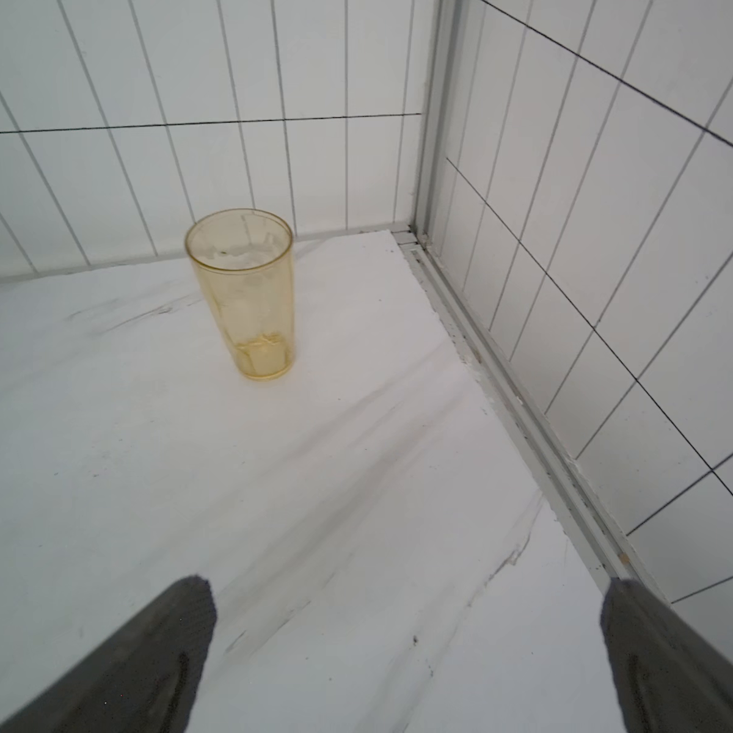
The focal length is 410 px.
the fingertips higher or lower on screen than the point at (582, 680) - Higher
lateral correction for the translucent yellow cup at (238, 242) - Left 157 millimeters
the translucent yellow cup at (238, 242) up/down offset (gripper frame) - Up 17 millimeters
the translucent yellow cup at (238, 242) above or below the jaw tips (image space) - Above
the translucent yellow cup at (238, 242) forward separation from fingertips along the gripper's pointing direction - 307 millimeters
